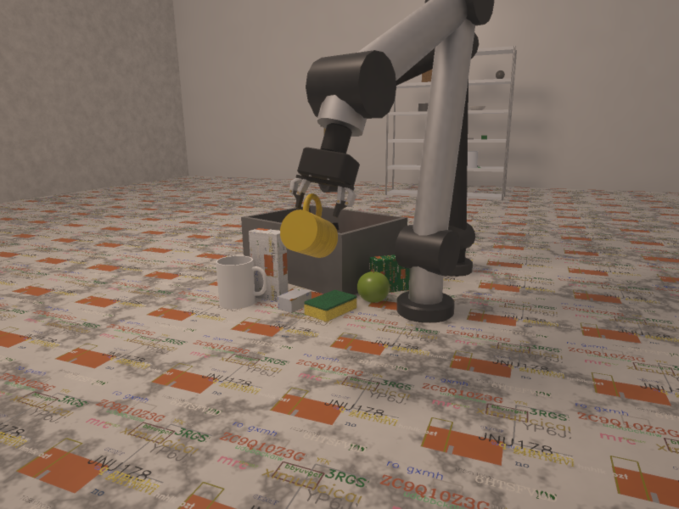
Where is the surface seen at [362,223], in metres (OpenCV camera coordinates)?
(0.074, -0.098, 1.488)

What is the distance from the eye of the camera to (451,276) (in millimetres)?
1387

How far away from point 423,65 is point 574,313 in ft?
2.581

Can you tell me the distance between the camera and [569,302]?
1178 mm

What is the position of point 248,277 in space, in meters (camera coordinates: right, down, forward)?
(-0.224, 0.057, 1.154)

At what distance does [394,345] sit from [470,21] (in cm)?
69.5

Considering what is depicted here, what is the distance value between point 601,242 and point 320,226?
1.465m

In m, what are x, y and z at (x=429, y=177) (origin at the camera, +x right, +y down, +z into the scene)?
(0.196, -0.168, 1.032)

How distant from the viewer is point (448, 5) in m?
0.922

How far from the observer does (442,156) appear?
1018mm

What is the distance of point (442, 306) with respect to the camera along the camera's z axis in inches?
41.83

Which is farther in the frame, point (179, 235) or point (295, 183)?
point (179, 235)

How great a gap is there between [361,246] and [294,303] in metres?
0.243

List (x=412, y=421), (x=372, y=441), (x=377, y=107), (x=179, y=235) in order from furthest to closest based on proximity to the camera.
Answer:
(x=179, y=235), (x=377, y=107), (x=412, y=421), (x=372, y=441)

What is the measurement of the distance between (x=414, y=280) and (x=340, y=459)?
0.528 metres

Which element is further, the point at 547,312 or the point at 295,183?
the point at 547,312

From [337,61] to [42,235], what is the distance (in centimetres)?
178.3

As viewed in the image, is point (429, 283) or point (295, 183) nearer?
point (295, 183)

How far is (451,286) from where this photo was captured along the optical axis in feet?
4.284

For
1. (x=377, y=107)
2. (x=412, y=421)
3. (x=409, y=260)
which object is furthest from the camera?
(x=409, y=260)

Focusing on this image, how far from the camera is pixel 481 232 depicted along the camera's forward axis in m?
1.979

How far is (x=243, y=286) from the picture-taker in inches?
45.19

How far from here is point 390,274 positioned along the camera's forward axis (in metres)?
1.247
